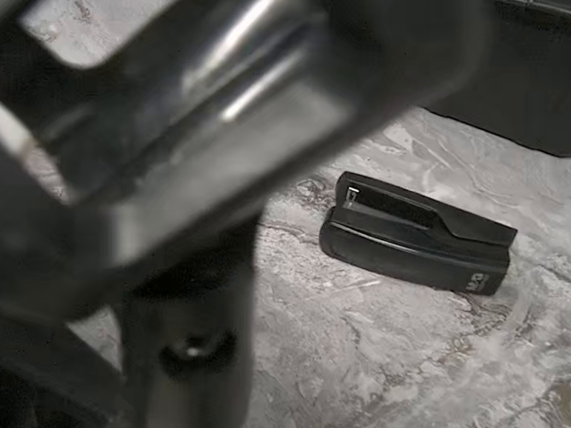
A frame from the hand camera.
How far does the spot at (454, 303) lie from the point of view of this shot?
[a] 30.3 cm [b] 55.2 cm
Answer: a
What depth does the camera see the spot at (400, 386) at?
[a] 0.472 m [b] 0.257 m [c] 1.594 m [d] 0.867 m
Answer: b
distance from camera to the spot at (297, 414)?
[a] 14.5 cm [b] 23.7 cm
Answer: b
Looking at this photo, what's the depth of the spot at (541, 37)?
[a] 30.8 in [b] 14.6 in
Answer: b
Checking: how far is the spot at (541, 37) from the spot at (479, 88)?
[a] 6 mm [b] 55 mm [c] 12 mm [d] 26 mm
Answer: b
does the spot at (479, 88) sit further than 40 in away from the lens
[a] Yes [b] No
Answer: b
